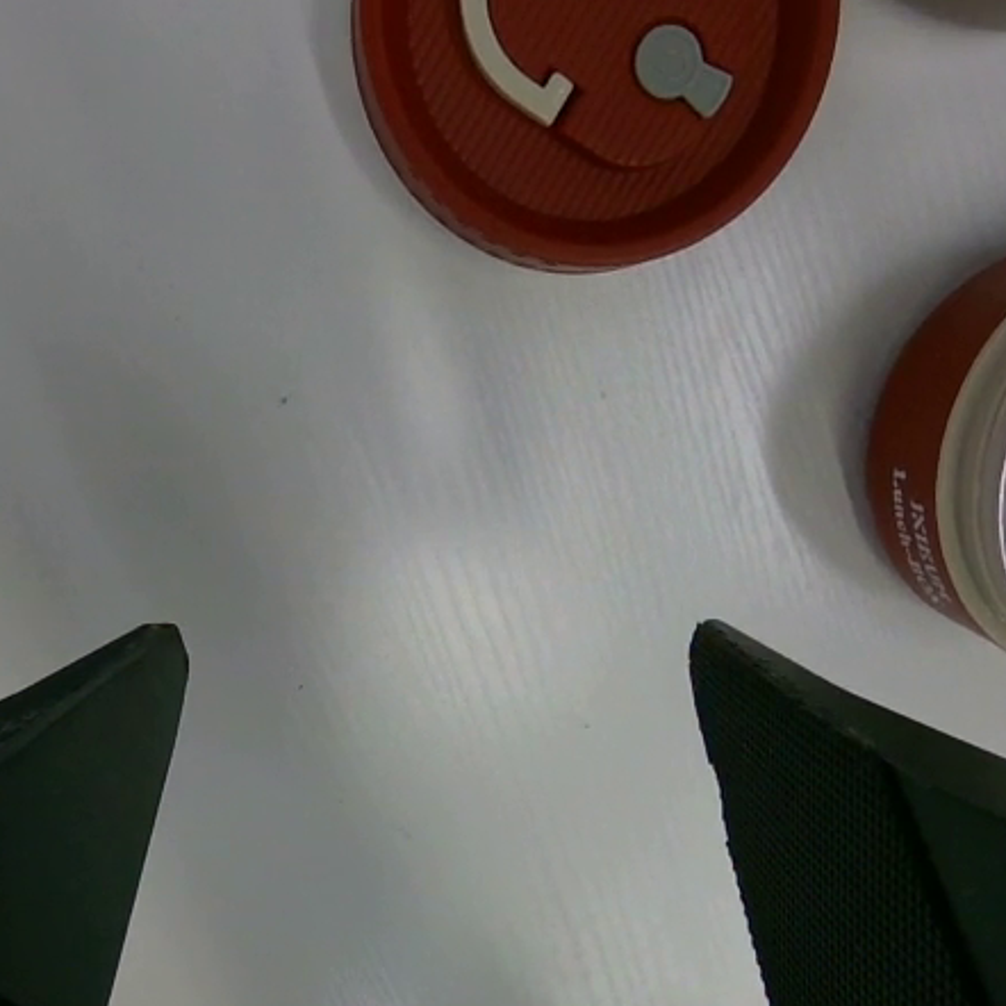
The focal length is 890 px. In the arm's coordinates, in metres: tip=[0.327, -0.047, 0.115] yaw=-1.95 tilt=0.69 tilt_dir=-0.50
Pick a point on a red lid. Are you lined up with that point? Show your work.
Red lid: at (590, 126)
Where the gripper would land, going straight down: (398, 535)
Error right in the image ≈ 0.046 m
Error up in the image ≈ 0.102 m
Image right, in the arm's axes = (cos(yaw), sin(yaw)) = (cos(-1.95), sin(-1.95)) = (-0.370, -0.929)
Image up, in the arm's axes = (-sin(yaw), cos(yaw)) = (0.929, -0.370)
Move = error right · image right + error up · image up = 0.046 · (-0.370, -0.929) + 0.102 · (0.929, -0.370) = (0.078, -0.080) m
Goal = tip + move = (0.327, -0.047) + (0.078, -0.080) = (0.405, -0.127) m
Distance to move = √(0.078² + (-0.080)²) = 0.112 m
Lined up (within 0.02 m)? 0.112 ≥ 0.02, so no
